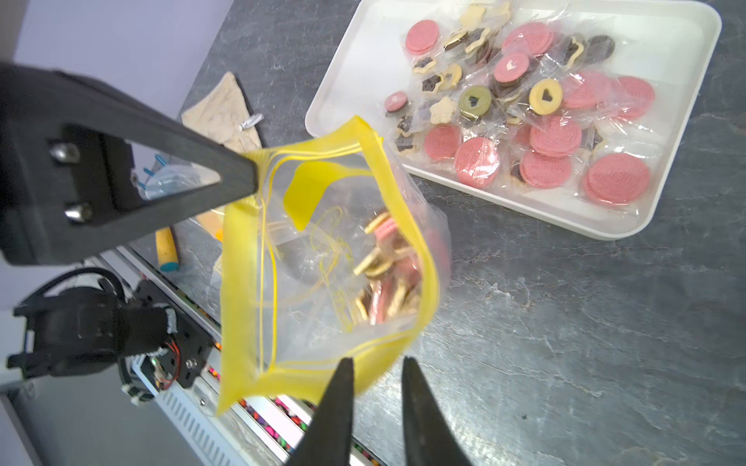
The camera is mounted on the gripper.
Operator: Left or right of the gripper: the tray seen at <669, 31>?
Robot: Right.
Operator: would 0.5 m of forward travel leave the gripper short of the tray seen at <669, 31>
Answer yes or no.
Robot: No.
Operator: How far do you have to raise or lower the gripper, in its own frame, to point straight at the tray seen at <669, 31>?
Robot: 0.133 m up.
